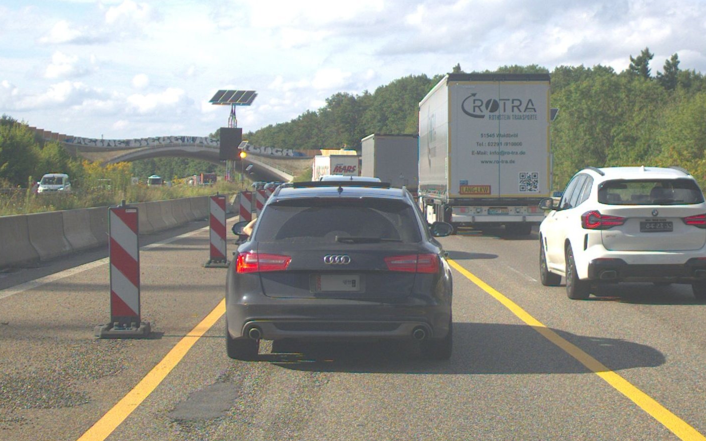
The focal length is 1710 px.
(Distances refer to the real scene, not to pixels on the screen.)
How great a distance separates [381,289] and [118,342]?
12.1ft

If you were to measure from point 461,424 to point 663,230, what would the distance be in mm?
10080

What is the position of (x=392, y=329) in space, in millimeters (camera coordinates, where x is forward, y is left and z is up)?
(13034, -303, -826)

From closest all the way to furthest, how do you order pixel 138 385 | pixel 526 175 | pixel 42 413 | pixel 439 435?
pixel 439 435 < pixel 42 413 < pixel 138 385 < pixel 526 175

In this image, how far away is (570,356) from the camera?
1448cm

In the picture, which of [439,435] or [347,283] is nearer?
[439,435]

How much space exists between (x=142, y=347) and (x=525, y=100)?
2762 centimetres

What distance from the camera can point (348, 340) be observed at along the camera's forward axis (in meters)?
13.0

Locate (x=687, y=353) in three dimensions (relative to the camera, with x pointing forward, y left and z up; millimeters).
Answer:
(14981, -2929, -1159)

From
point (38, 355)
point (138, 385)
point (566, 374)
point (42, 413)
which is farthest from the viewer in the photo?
point (38, 355)

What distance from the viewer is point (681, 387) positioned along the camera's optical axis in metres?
12.5

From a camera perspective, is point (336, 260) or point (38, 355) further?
point (38, 355)

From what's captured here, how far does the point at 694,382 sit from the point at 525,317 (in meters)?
5.79

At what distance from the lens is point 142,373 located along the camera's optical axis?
1335cm

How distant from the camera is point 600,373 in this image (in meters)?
13.3

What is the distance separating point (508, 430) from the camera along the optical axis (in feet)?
33.9

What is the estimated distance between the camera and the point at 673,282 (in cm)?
2058

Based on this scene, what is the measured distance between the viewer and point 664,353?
595 inches

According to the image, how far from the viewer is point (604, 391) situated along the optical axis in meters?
12.3

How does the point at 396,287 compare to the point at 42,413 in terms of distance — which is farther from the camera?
the point at 396,287

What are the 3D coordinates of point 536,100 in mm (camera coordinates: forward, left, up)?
(42026, -4511, 2926)

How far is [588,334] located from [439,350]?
135 inches

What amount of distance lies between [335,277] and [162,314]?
19.6 ft
